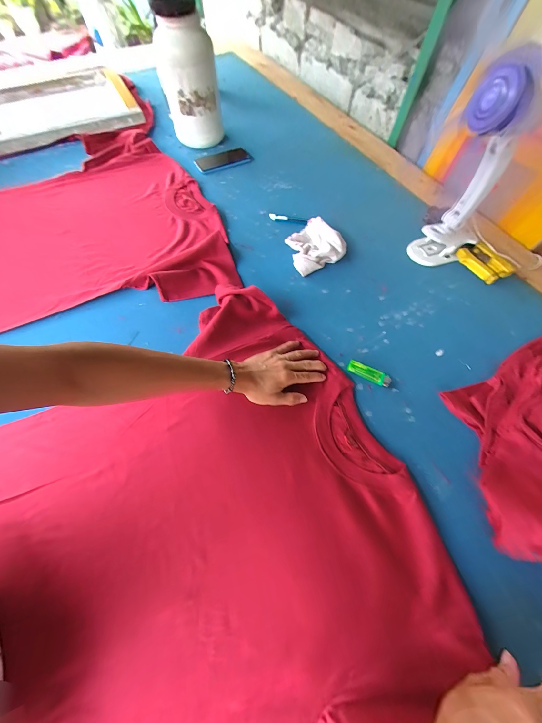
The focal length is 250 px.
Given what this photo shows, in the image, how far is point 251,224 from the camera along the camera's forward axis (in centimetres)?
67.3

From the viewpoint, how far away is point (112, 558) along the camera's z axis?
346mm

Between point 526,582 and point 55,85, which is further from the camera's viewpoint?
point 55,85

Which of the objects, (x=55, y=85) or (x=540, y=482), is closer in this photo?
(x=540, y=482)

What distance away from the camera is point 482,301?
1.820ft

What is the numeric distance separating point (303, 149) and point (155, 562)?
3.471ft

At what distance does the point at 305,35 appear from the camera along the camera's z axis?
3.816 feet

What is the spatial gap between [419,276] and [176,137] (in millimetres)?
881

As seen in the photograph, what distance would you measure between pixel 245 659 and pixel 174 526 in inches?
6.85

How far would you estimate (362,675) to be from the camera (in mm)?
298

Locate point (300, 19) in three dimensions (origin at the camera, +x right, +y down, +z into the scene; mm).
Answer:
(134, -1546, 1151)

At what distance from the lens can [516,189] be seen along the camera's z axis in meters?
0.641

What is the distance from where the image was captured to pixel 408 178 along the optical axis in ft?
2.517

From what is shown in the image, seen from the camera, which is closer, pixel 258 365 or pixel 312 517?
pixel 312 517

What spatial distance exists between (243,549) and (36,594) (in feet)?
0.875

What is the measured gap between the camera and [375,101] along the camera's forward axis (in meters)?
0.955

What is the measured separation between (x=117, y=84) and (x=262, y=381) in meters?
1.253

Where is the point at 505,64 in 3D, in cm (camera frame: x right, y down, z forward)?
(32.6, -41.3, 35.4)

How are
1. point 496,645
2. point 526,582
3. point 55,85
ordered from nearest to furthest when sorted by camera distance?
point 496,645
point 526,582
point 55,85

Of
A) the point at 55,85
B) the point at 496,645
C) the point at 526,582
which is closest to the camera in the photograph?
the point at 496,645

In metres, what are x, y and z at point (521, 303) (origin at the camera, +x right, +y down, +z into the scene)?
(0.545, -0.126, 0.553)

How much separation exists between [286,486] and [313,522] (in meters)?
0.061

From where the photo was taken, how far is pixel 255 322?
1.687 ft
